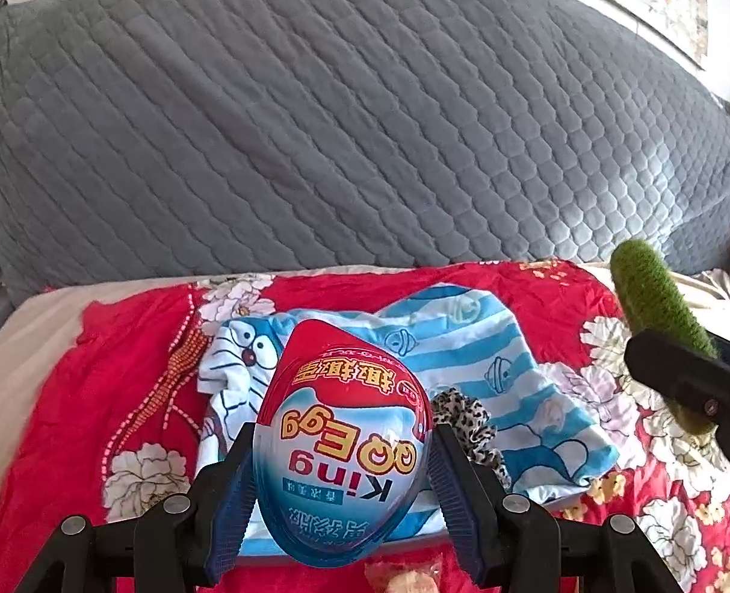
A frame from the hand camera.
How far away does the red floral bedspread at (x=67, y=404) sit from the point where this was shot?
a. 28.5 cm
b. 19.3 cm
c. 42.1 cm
a.

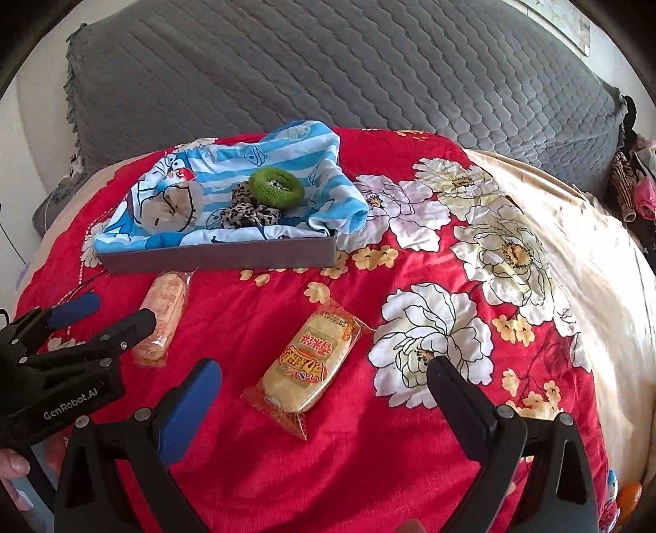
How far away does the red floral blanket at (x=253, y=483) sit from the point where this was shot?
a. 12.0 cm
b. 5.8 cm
a.

